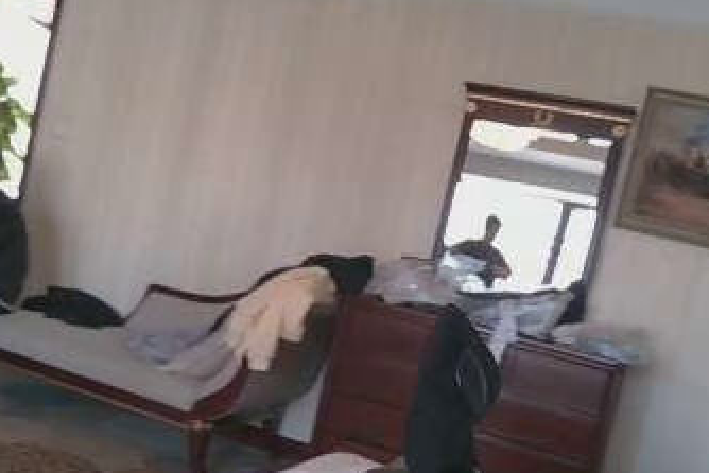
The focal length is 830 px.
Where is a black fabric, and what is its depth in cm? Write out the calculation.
Pixel: (75, 306)
Edges: (35, 294), (122, 321)
Apparent size = √((122 - 35)² + (321 - 294)²) = 91 px
Physical size ≈ 46.3 cm
Distance from the camera = focal length × physical size / apparent size = 830 × 46.3 / 91 = 422.3 cm
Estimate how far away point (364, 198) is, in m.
3.977
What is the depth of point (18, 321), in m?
3.869
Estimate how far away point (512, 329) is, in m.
3.205
